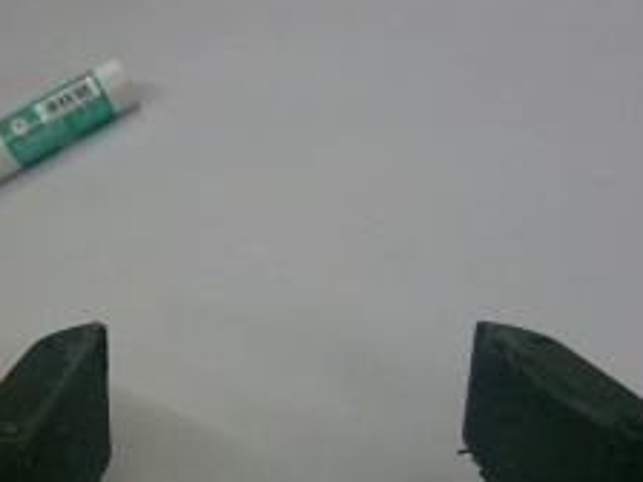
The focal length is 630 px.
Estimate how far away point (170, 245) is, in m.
0.261
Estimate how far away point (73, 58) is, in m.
0.382
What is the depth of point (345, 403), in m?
0.196
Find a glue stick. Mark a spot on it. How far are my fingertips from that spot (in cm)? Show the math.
Where the fingertips would meet: at (284, 365), depth ≈ 11.2 cm
Glue stick: at (81, 107), depth ≈ 31.1 cm
Forward = object depth - fingertip depth = 31.1 - 11.2 = 19.9 cm
Right of the fingertips ≈ -8.5 cm
Down from the fingertips ≈ -11.7 cm
Straight-line distance = √(forward² + right² + down²) = √(19.9² + (-8.5)² + (-11.7)²) = 24.6 cm
